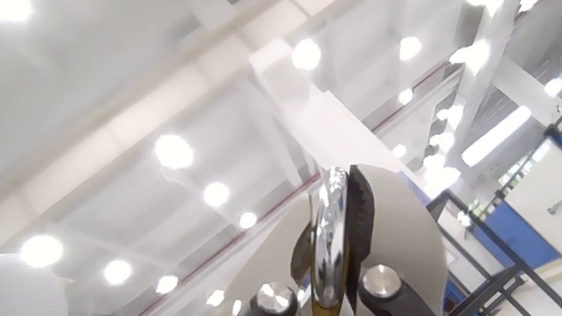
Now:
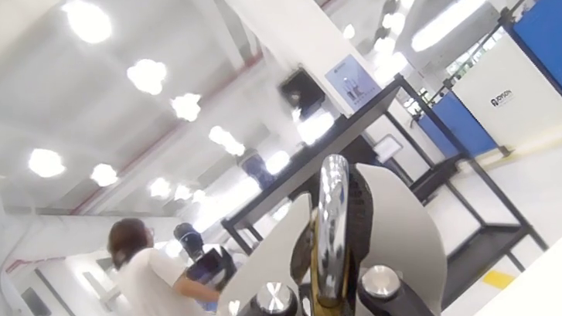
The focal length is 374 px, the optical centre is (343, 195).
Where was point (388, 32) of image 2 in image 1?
[436, 149]
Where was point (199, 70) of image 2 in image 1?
[262, 190]
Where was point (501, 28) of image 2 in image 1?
[548, 140]
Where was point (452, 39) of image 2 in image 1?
[501, 152]
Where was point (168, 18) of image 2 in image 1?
[238, 146]
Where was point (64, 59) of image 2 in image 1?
[147, 180]
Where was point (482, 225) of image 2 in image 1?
out of view
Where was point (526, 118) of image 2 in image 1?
out of view
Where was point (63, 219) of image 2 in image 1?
out of view
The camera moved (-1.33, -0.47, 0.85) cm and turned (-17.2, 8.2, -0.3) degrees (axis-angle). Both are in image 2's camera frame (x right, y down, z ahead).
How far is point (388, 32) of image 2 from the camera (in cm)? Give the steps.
Same point in image 1: (436, 149)
Lens distortion: small
With the camera's turn undone = (436, 149) rotated by (17.2, -8.2, 0.3) degrees = (386, 30)
Shift in x = 386 - 388 = -2 px, too small to triangulate
Depth ≈ 644.6 cm
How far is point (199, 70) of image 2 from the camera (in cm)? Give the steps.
Same point in image 1: (262, 190)
Lens distortion: small
With the camera's turn undone = (262, 190) rotated by (17.2, -8.2, 0.3) degrees = (198, 70)
Shift in x = 198 - 199 = -1 px, too small to triangulate
Depth ≈ 494.2 cm
